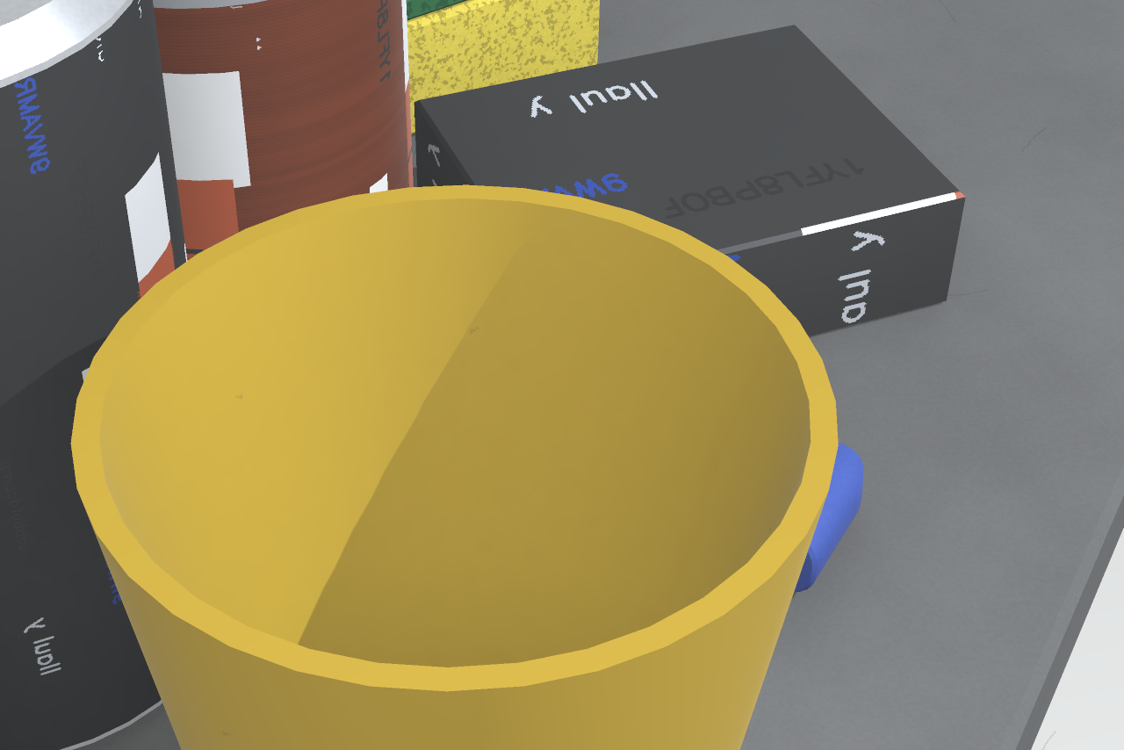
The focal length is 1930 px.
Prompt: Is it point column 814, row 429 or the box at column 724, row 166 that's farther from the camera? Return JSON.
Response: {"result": "box at column 724, row 166"}

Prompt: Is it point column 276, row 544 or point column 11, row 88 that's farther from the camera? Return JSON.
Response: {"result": "point column 276, row 544"}

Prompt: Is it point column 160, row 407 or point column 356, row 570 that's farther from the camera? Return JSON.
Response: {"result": "point column 356, row 570"}

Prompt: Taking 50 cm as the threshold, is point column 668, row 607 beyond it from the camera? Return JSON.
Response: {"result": false}

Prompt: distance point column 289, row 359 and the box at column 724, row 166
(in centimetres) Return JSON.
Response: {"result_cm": 14.7}

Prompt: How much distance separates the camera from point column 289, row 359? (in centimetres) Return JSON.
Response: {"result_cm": 24.8}

